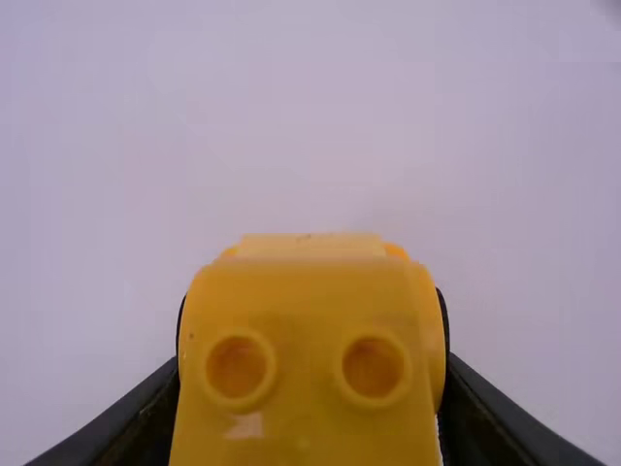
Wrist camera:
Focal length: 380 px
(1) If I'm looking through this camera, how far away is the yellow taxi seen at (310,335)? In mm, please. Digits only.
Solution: 66
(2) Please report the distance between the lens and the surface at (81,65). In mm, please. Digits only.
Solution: 182
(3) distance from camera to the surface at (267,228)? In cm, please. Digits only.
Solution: 18.0
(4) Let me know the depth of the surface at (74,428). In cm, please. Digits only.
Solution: 14.5
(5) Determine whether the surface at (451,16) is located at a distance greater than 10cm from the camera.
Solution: Yes
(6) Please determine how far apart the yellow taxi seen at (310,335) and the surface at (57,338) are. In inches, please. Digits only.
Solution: 5.3
